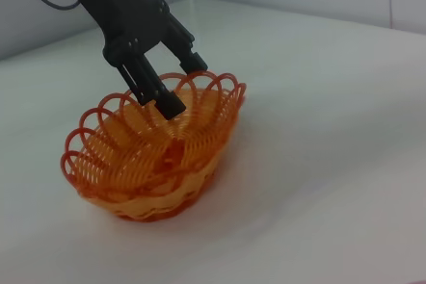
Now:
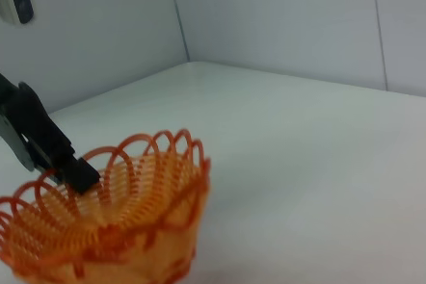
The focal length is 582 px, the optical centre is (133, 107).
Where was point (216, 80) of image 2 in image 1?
[218, 16]
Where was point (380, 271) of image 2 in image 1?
[375, 194]
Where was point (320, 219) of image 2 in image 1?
[318, 146]
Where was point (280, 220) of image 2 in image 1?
[278, 147]
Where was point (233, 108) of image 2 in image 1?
[235, 43]
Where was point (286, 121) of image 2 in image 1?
[288, 56]
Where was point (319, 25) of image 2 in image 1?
out of view
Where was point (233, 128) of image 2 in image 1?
[234, 61]
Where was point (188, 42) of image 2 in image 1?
out of view
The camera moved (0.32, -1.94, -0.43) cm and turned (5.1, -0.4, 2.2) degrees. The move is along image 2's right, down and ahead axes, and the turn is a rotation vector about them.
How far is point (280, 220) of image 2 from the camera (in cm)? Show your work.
In image 1: (278, 147)
Lens distortion: small
With the camera's turn undone = (278, 147) rotated by (-5.1, 0.4, -2.2) degrees = (286, 194)
Shift in y = 194 − 220 = -26 px
Pixels from centre = 194 − 107 = 87 px
Depth = (focal length × move down − pixels from centre × move ahead) / shift = (582 × (-1.94) − 87 × (-0.43)) / (-26) = (-1129.08 − (-37.41)) / (-26) = -1091.67 / (-26) = 42.0 cm
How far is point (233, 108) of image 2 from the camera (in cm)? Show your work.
In image 1: (235, 43)
Lens distortion: small
With the camera's turn undone = (235, 43) rotated by (-5.1, 0.4, -2.2) degrees = (237, 91)
Shift in y = 91 − 108 = -17 px
Pixels from centre = 91 − 107 = -16 px
Depth = (focal length × move down − pixels from centre × move ahead) / shift = (582 × (-1.94) − (-16) × (-0.43)) / (-17) = (-1129.08 − 6.88) / (-17) = -1135.96 / (-17) = 66.8 cm
